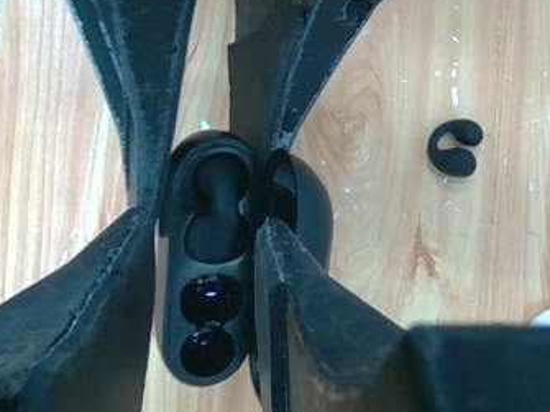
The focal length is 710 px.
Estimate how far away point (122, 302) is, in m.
0.11
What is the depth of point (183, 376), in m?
0.18
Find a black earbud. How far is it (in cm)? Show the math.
Pixel: (453, 160)
Endpoints: (447, 175), (460, 121)
Size in the image = sqrt((460 - 447)**2 + (175 - 121)**2) = 56 px
Physical size ~ 2.5 cm
Distance = focal length * physical size / size in the image = 710 * 2.5 / 56 = 31.7 cm
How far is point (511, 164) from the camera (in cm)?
32.2
